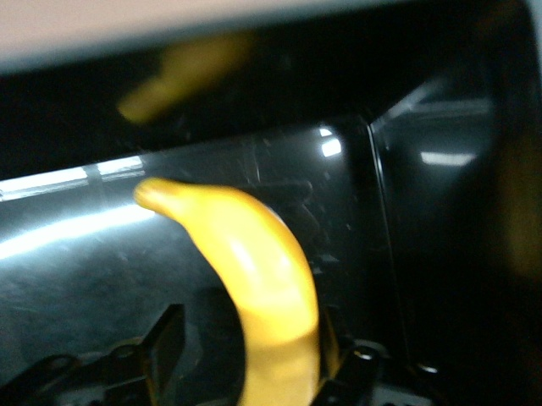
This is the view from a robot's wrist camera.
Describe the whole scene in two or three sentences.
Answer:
A yellow banana, possibly a plastic one, is seen close up against the glossy black interior of a box or bin. Dark gripper fingers show at the bottom of the view, on either side of the banana. Bright lights reflect off the shiny surfaces, and a blurry yellow reflection appears on the wall near the top.
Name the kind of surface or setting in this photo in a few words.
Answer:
Inside a shiny black box or bin
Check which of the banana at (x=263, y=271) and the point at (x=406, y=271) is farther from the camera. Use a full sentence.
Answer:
Of the two, the banana at (x=263, y=271) and the point at (x=406, y=271), the farther is the point at (x=406, y=271).
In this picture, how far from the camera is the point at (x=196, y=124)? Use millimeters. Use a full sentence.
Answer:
The distance between the lens and the point at (x=196, y=124) is 140 millimeters.
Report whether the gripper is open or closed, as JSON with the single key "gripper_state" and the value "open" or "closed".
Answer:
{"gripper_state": "open"}
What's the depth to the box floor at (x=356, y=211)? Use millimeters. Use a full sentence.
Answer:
The box floor at (x=356, y=211) is at a depth of 173 millimeters.
